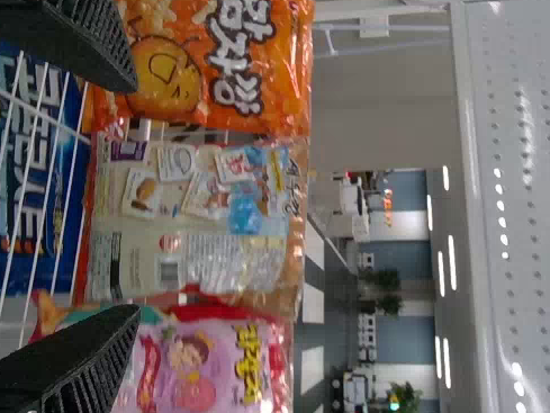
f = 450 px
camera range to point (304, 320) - 603 centimetres
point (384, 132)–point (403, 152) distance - 26 centimetres
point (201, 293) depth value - 38 centimetres
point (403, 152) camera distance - 213 centimetres
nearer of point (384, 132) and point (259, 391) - Point (259, 391)
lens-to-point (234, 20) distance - 43 centimetres
